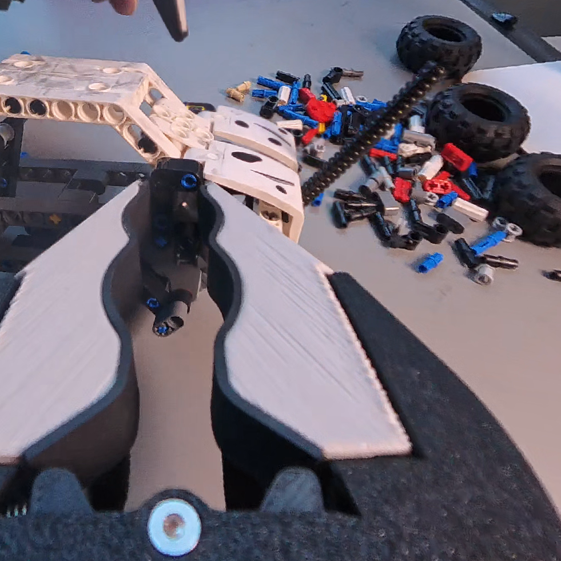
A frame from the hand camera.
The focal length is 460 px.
For this image, determine the depth of the spot at column 2, row 183. Give it in mm. Format: JSON
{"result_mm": 157}
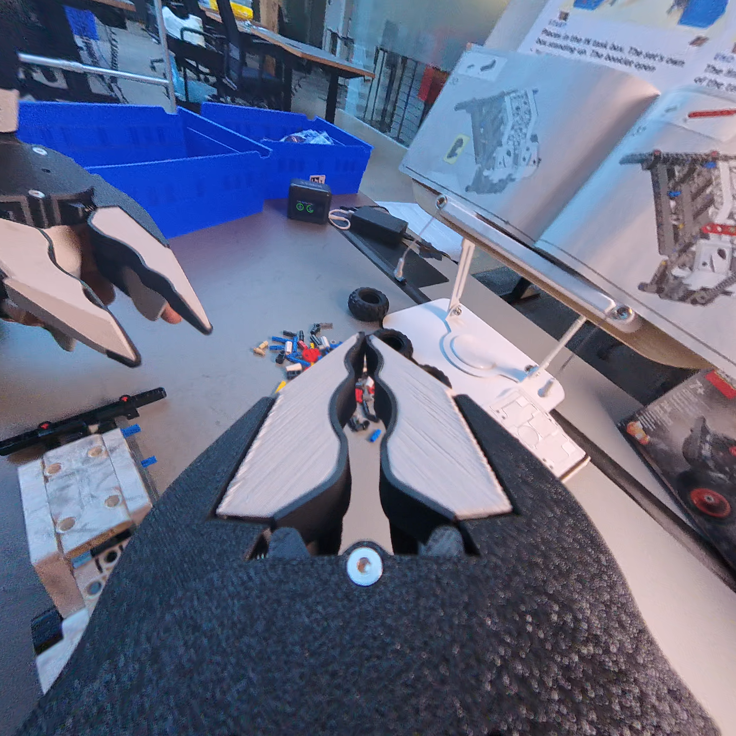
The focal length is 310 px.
For this image, determine the depth of the spot at column 679, row 631. Give it in mm. Format: JSON
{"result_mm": 243}
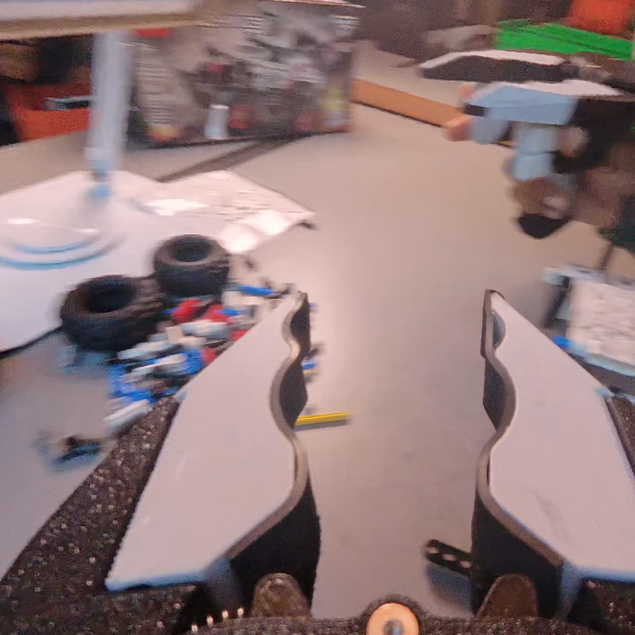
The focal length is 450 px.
For this image, determine the depth of the spot at column 99, row 4. Give it in mm. Format: JSON
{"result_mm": 293}
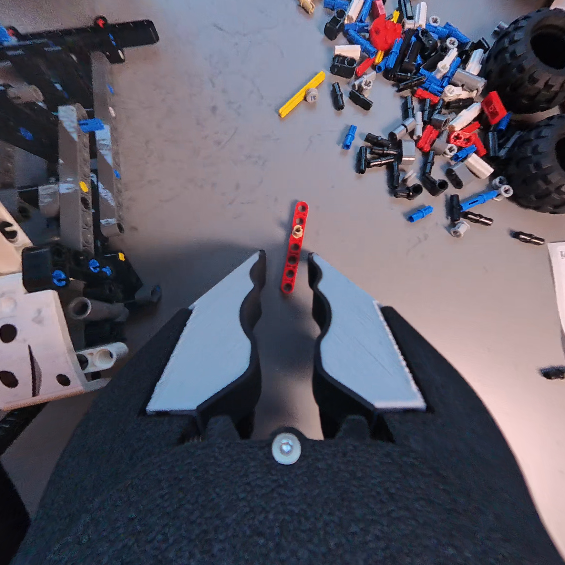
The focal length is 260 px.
For this image, determine the depth of the spot at column 546, row 519. Give it in mm. Format: JSON
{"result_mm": 142}
